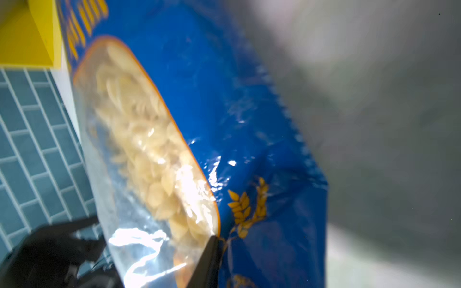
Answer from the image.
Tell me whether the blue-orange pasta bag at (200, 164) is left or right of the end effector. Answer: Left.
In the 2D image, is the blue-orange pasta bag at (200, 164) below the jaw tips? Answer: No.
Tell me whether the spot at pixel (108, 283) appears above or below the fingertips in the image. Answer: Below.
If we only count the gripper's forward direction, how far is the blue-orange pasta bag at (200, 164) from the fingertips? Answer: 1.7cm.
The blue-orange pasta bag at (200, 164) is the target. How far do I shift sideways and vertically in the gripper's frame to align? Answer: Left 1.8cm, then up 4.0cm.
